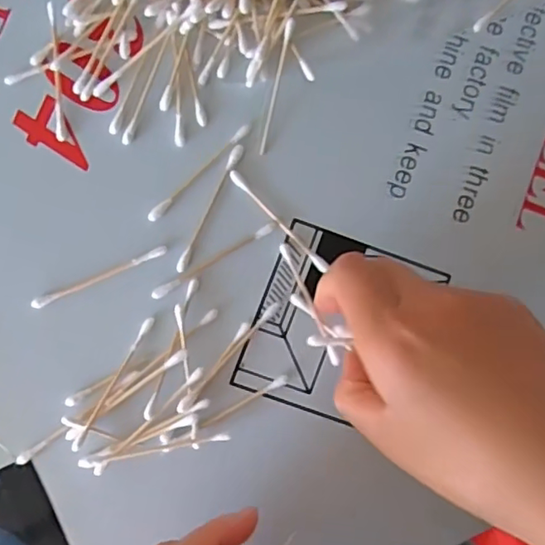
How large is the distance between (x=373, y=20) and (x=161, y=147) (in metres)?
0.133

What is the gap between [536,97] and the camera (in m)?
0.323

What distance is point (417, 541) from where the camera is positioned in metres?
0.306

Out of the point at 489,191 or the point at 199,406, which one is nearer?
the point at 199,406

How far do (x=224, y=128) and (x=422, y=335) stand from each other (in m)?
0.158

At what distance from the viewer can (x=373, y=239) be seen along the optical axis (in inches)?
12.13

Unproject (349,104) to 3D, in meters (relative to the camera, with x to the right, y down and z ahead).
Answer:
(0.042, -0.090, 0.311)

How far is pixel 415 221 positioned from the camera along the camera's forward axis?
311mm

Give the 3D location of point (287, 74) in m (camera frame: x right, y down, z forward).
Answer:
(0.008, -0.103, 0.302)

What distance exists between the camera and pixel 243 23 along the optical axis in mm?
298

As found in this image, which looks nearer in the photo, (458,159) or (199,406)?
(199,406)

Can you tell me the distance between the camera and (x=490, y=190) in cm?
31.6

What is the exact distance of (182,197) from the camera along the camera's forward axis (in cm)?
29.9

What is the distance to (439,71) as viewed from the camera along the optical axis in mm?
319

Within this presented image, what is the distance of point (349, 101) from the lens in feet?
1.021

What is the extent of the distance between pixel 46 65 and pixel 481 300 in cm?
24.1

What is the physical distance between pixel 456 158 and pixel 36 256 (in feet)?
0.747

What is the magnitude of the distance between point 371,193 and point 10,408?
8.50 inches

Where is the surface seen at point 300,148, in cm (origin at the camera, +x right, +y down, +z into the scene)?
(1.5, -6.6, 30.8)

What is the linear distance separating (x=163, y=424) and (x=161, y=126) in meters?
0.152
